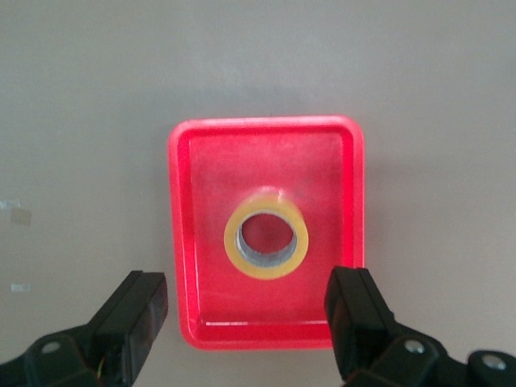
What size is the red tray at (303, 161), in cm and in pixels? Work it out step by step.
Physical size: about 33.0 cm
Edges: (264, 117), (272, 347)
Size in the image = sqrt((272 - 264)^2 + (347 - 117)^2) = 230 px
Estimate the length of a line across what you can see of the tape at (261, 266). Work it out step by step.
Physical size: about 11.1 cm
Edges: (224, 236), (307, 236)
Size in the image = 307 - 224 = 83 px
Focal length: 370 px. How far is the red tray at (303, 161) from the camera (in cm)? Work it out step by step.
Depth = focal length * physical size / size in the image = 370 * 33.0 / 230 = 53.1 cm
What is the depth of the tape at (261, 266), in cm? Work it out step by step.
Depth = focal length * physical size / size in the image = 370 * 11.1 / 83 = 49.5 cm
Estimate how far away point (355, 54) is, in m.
0.507
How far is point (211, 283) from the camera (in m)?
0.548
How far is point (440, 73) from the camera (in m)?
0.506
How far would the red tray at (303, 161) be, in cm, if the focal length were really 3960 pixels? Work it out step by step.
Depth = focal length * physical size / size in the image = 3960 * 33.0 / 230 = 568.2 cm
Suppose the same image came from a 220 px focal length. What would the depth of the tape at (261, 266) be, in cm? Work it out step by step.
Depth = focal length * physical size / size in the image = 220 * 11.1 / 83 = 29.4 cm
